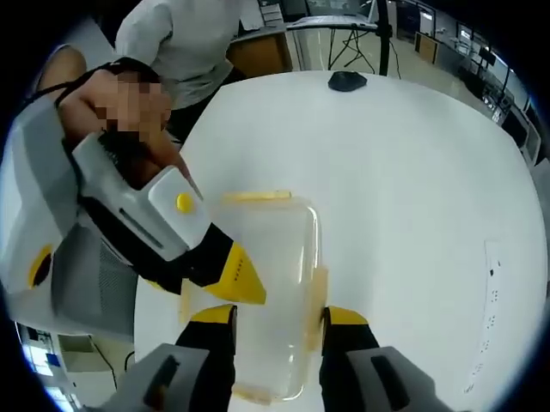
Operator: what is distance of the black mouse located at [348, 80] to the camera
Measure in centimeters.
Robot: 28.2 cm
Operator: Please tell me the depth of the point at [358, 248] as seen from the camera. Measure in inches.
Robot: 7.4 in
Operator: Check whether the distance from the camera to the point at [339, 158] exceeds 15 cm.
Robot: yes
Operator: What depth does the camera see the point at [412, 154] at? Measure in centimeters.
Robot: 21.3 cm
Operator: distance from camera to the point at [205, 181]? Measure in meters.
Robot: 0.278 m
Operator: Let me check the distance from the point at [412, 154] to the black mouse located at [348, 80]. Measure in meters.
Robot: 0.219 m
